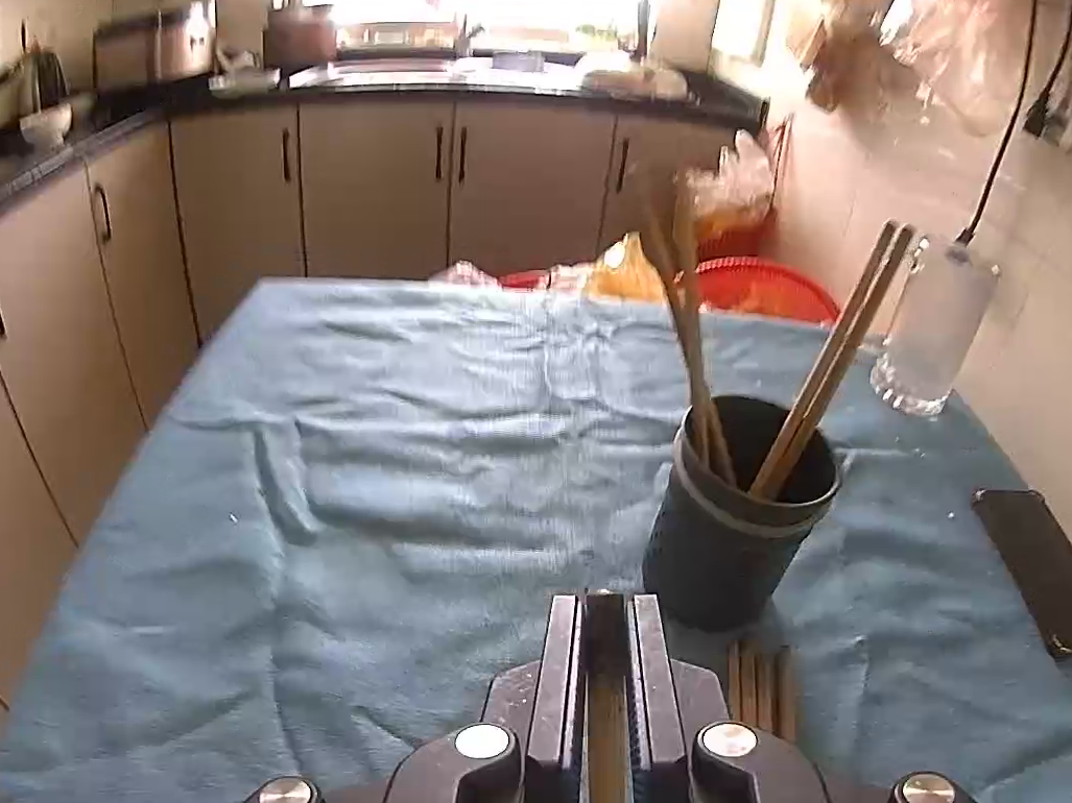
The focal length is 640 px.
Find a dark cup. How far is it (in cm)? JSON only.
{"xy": [717, 552], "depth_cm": 29.6}
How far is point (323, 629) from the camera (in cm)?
29.3
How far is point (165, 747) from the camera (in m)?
0.220
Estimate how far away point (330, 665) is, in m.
0.279
